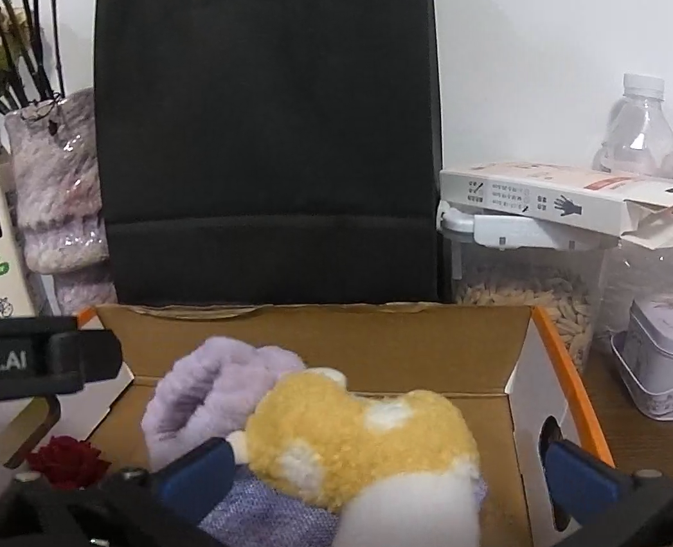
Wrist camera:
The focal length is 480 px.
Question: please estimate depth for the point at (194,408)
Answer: 0.22 m

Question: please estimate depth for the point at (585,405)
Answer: 0.18 m

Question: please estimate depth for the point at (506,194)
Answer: 0.27 m

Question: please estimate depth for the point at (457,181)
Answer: 0.29 m

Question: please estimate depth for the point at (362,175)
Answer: 0.28 m

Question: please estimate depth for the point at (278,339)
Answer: 0.32 m

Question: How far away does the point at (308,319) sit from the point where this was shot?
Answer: 0.31 m

